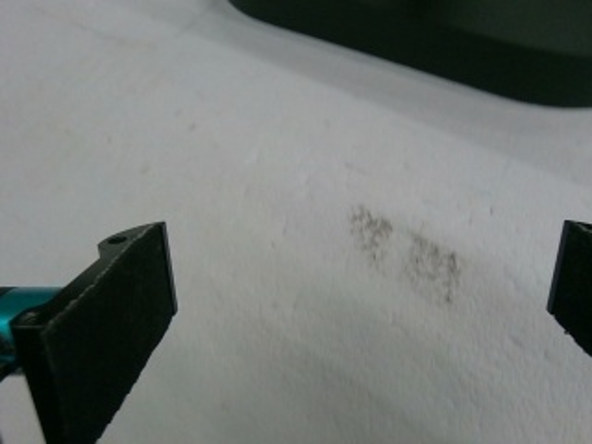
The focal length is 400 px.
The range from the camera to the black tray at 498,47 is 6.8 in.
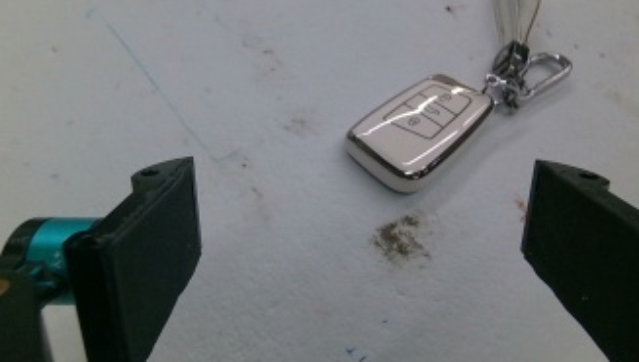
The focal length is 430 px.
The range from the camera to the silver key fob at 419,132 is 7.3 in.
